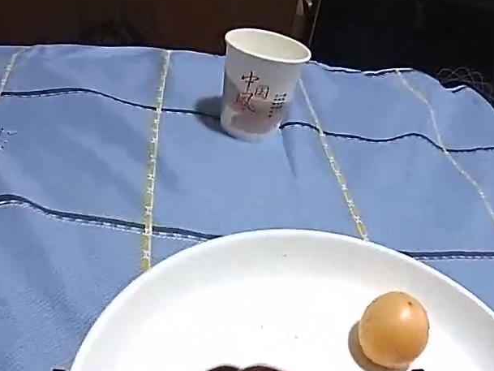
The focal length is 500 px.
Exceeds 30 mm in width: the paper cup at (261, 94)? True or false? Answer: true
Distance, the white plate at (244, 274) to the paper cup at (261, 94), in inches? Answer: roughly 7.3 in
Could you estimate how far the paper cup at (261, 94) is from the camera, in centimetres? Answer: roughly 39.1 cm
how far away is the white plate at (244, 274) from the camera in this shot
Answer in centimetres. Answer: roughly 27.1 cm
